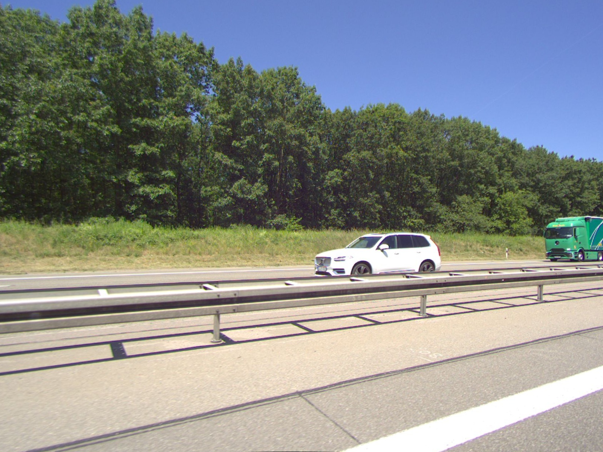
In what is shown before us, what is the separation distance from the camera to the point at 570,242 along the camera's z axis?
34735 mm

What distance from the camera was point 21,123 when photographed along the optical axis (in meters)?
26.6

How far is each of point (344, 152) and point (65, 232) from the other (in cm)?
3263

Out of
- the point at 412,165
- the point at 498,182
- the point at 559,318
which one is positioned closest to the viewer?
the point at 559,318

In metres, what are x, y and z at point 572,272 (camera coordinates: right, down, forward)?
(6.76, 1.12, 9.38)

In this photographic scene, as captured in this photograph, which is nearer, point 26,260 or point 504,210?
point 26,260

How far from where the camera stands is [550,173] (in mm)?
70432

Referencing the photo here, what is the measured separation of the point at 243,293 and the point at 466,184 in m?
62.7

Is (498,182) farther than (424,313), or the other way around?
(498,182)

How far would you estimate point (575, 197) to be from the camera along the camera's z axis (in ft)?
243

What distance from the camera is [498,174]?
62046 millimetres

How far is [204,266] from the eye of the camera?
69.8ft

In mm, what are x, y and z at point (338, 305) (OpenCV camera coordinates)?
(762, 1584, 7714)

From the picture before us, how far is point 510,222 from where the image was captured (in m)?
58.8

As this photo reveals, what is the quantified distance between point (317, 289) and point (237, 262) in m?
19.5

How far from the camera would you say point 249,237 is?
28829mm

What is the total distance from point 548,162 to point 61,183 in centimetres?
7979

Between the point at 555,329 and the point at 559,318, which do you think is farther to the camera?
the point at 559,318

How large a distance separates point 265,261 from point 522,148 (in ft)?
238

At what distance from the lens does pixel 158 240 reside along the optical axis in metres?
24.8

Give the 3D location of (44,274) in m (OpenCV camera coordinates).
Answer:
(-11.05, 2.00, 15.72)

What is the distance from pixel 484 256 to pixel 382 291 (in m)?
36.0

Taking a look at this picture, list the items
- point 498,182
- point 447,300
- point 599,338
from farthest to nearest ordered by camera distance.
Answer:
point 498,182, point 447,300, point 599,338
